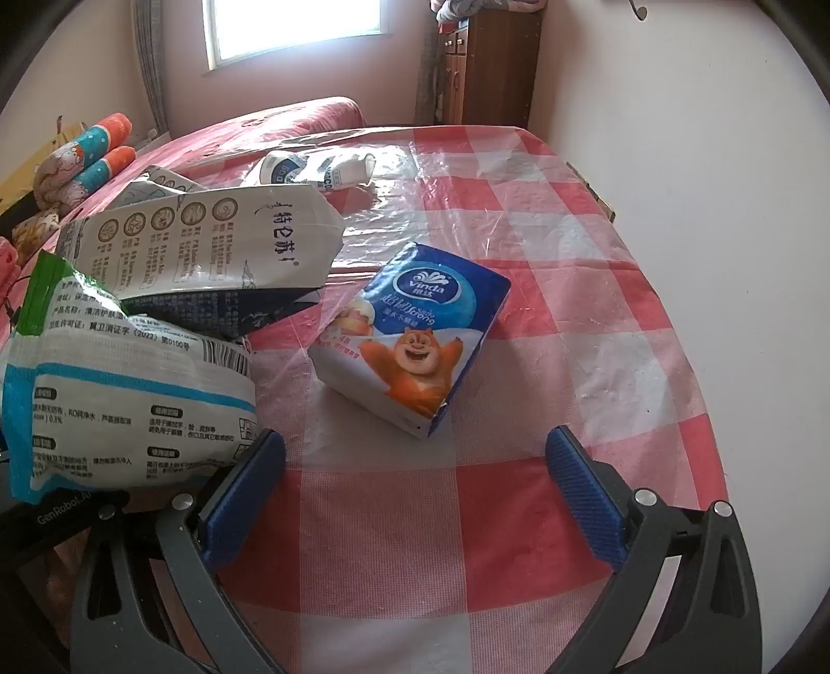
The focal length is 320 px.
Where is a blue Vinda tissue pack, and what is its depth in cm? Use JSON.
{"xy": [399, 352], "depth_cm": 11.0}
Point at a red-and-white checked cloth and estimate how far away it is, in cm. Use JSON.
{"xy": [393, 553], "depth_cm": 9.6}
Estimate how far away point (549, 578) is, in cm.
8.7
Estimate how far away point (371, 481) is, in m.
0.113
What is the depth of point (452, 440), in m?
0.123
